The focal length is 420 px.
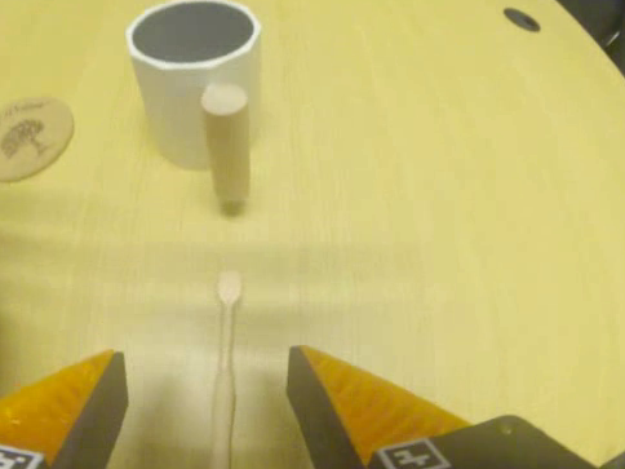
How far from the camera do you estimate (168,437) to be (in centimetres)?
19.8

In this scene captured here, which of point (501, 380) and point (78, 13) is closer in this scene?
point (501, 380)

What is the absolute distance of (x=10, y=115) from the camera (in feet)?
0.900

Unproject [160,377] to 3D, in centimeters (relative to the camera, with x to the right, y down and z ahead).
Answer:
(-8.0, 9.5, 21.3)

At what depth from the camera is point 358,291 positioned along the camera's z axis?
9.94 inches

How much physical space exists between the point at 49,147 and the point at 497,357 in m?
0.364

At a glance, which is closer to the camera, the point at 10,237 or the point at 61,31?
the point at 10,237

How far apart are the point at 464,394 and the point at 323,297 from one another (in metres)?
0.116

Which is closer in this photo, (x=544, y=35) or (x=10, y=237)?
(x=10, y=237)

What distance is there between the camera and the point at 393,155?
304 millimetres

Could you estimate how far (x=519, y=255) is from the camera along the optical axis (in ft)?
0.910

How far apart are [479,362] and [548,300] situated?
77 mm

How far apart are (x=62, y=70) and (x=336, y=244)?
1.011ft

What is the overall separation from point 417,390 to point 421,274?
0.271 feet

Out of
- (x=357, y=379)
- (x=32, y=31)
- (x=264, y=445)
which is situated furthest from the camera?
(x=32, y=31)

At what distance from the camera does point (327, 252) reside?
0.857ft

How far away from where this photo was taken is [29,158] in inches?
10.22

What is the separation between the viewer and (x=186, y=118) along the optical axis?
0.228 metres

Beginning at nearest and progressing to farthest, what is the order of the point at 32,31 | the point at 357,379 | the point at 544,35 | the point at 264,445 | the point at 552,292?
the point at 357,379
the point at 264,445
the point at 552,292
the point at 32,31
the point at 544,35

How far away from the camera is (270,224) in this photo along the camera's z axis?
0.872 feet

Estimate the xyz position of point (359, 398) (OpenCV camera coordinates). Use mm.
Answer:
(17, 57, 120)

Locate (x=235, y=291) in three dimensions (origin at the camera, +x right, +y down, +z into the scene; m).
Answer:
(-0.044, 0.039, 0.241)

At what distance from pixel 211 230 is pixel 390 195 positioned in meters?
0.125
